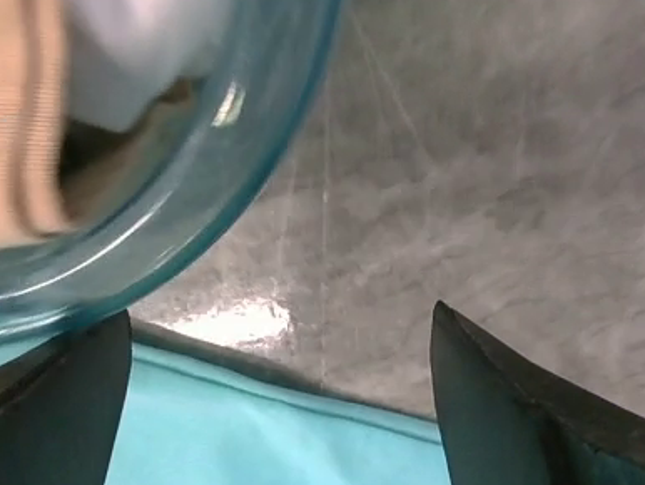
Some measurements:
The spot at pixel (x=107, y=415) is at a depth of 13.0 centimeters.
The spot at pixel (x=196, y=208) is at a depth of 11.2 centimeters.
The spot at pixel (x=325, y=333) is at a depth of 20.6 centimeters.
